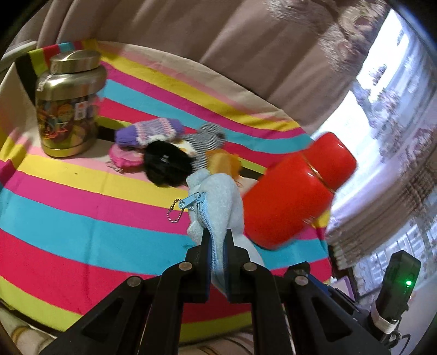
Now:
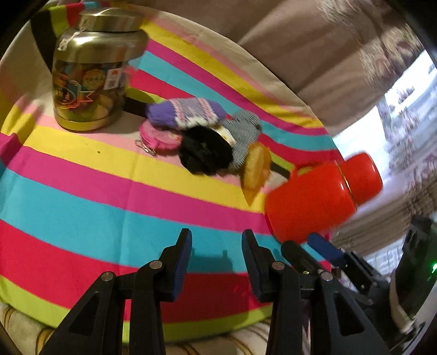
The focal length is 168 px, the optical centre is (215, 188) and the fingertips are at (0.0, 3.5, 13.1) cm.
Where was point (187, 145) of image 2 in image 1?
[147, 160]
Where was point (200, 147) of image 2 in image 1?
[160, 160]
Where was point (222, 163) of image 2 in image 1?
[182, 173]
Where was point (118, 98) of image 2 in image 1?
[90, 127]
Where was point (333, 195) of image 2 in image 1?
[303, 185]
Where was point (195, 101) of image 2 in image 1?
[156, 121]
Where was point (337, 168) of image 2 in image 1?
[301, 157]
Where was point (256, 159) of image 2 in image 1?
[216, 164]
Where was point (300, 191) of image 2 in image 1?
[270, 188]
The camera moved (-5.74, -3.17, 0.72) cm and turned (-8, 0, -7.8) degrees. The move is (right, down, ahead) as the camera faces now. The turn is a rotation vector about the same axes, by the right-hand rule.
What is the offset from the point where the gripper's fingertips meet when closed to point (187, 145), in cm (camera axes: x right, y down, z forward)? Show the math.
Same point in image 1: (147, 160)
Lens distortion: too large to triangulate
Depth by eye ≈ 23.1 cm
Right of the camera ≈ -4.1 cm
Down from the camera ≈ -6.0 cm
Offset = (right, down, depth) - fingertips = (-4.1, -6.0, 23.1) - (0.0, 3.5, 13.1) = (-4.1, -9.5, 10.0) cm
Between the fingers? no
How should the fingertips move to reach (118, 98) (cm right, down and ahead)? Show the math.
Same point in image 1: (90, 127)
Lens distortion: too large to triangulate
Depth by eye ≈ 18.8 cm
Right of the camera ≈ -14.1 cm
Down from the camera ≈ -13.0 cm
Offset = (right, down, depth) - fingertips = (-14.1, -13.0, 18.8) - (0.0, 3.5, 13.1) = (-14.1, -16.5, 5.7) cm
Between the fingers? no
